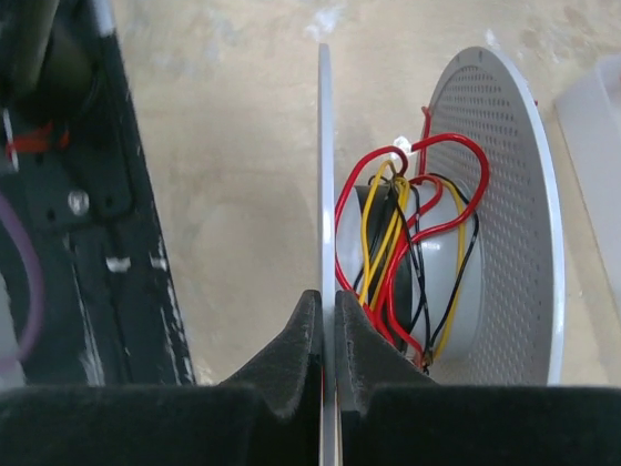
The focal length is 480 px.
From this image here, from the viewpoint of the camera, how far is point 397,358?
89 mm

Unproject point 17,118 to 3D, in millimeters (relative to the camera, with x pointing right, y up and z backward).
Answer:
(-197, 77, -333)

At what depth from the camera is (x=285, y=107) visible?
34.8cm

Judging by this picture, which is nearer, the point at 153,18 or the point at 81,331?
the point at 81,331

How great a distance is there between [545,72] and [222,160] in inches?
9.56

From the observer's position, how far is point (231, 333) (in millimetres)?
336

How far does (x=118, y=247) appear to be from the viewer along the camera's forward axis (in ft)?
1.111

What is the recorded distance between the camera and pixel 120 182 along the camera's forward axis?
337 mm

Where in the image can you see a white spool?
(326, 174)

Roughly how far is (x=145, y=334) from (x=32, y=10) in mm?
201

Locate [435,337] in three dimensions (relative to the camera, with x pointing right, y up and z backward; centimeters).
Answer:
(4.7, -4.0, -17.9)

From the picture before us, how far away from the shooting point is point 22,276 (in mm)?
335

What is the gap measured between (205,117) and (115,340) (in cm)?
16.7

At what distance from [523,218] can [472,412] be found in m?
0.131

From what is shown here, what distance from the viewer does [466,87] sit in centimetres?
19.9

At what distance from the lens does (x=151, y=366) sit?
1.085ft
